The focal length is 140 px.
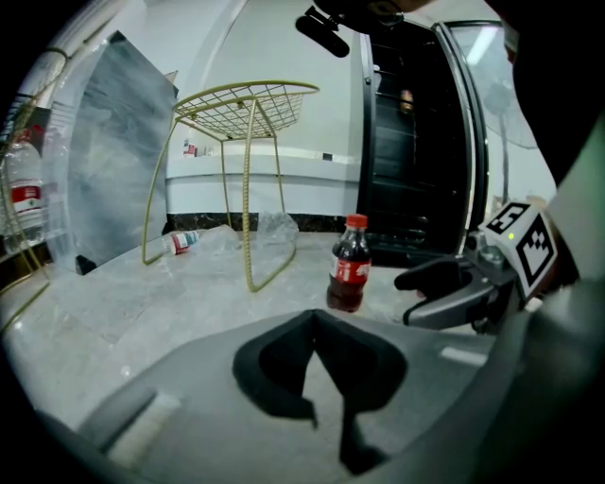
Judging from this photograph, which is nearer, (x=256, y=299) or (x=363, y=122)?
(x=256, y=299)

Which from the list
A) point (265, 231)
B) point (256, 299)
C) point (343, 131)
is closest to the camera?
point (256, 299)

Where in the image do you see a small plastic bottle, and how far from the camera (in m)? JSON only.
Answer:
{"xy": [181, 243], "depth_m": 0.356}

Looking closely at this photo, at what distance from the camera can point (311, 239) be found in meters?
0.614

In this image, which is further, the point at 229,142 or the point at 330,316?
the point at 229,142

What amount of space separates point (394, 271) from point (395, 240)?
0.151m

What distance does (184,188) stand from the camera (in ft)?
1.857

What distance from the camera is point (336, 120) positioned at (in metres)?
0.754

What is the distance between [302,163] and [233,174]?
0.335m

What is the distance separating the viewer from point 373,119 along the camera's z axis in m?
0.274

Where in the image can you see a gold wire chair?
[248, 109]

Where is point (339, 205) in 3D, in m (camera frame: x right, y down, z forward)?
(0.172, -0.178, 0.724)

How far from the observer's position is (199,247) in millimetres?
377

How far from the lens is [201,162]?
0.542 m

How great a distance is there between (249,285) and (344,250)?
181 mm

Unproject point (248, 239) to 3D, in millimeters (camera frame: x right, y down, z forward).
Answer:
(-105, 0, 241)

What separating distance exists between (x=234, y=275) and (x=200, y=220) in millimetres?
529

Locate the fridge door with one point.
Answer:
(463,124)

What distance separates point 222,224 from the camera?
64.8cm

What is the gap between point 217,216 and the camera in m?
0.633
